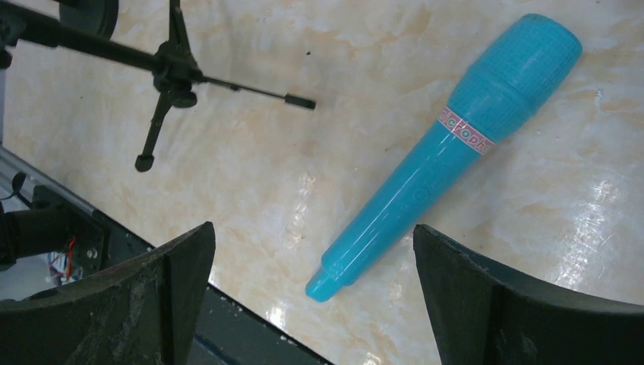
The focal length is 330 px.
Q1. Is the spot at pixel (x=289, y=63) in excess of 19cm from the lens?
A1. yep

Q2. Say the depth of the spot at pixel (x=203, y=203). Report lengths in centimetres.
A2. The camera is 34.3cm from the spot at pixel (x=203, y=203).

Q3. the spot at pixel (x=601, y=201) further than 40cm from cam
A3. nope

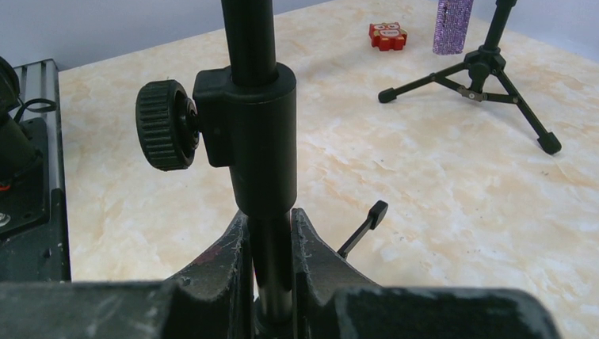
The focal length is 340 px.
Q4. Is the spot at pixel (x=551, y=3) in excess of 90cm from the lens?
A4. nope

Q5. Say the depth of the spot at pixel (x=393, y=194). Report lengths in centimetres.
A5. The camera is 33.7cm from the spot at pixel (x=393, y=194).

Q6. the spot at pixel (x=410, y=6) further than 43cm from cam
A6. yep

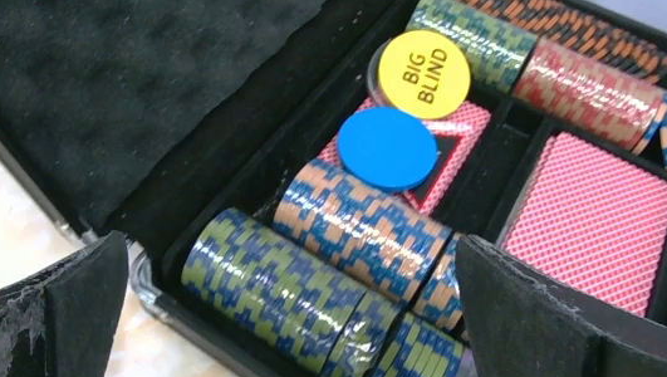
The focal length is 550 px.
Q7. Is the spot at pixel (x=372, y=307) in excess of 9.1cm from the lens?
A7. yep

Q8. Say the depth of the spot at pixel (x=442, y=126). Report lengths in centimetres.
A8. The camera is 29.2cm from the spot at pixel (x=442, y=126).

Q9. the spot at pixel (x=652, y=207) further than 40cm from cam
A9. nope

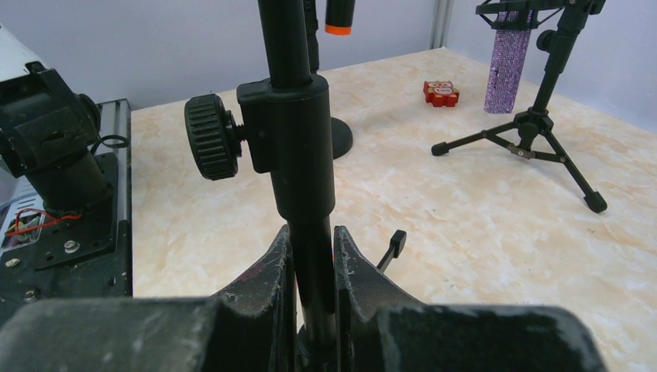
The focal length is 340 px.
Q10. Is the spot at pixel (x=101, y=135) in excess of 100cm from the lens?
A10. nope

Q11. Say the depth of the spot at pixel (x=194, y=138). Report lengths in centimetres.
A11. The camera is 8.2cm from the spot at pixel (x=194, y=138).

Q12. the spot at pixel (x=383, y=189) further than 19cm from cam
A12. yep

